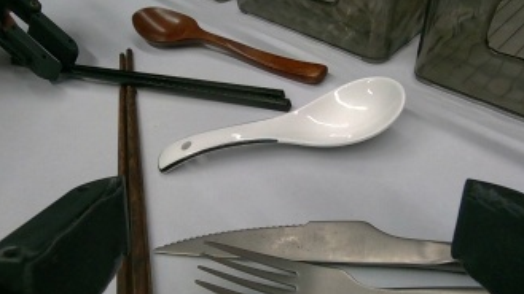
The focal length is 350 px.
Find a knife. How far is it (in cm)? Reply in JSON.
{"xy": [348, 242], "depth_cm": 14.6}
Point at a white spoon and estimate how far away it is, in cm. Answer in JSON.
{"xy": [352, 113], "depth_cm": 18.3}
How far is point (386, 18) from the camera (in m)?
0.204
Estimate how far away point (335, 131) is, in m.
0.180
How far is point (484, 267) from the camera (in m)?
0.077
